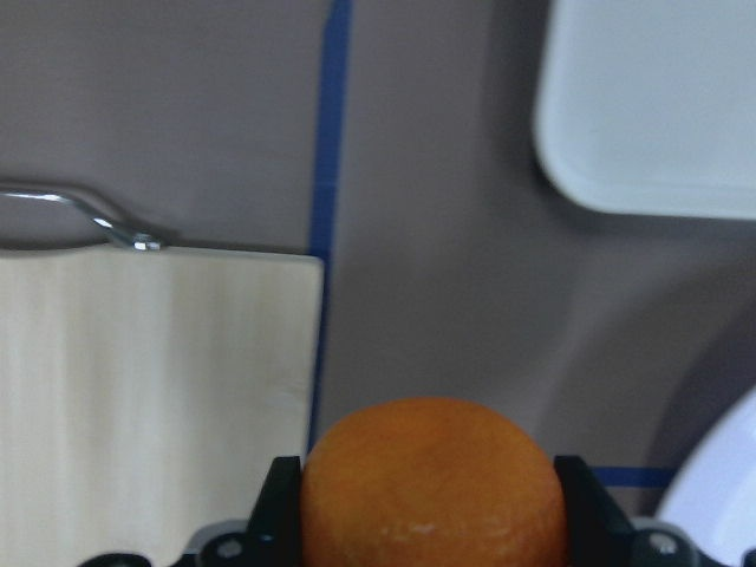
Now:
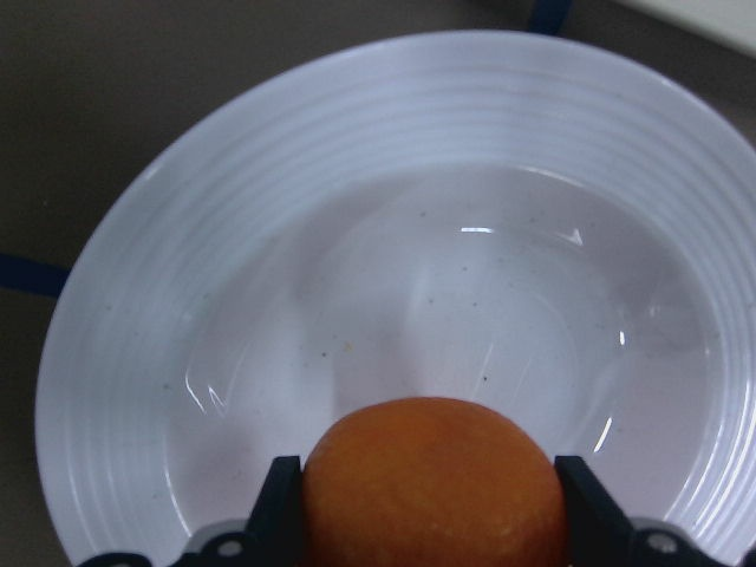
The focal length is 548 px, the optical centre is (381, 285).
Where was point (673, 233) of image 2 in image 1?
out of view
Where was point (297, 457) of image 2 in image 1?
on the gripper
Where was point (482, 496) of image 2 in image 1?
moved
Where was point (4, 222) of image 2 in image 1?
[590, 434]
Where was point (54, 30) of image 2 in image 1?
[621, 317]
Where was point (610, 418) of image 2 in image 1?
out of view
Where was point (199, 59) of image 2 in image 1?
[706, 311]
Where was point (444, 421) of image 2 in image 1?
moved
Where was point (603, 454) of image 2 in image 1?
out of view
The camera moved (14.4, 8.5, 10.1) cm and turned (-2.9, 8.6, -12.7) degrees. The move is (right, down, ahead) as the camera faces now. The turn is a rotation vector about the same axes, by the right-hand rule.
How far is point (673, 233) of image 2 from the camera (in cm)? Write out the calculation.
Same point in image 1: out of view, so can't triangulate
Estimated depth: about 14.9 cm
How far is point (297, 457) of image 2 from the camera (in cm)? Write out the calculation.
Same point in image 1: it moves with the camera, so can't triangulate
Estimated depth: about 15.1 cm
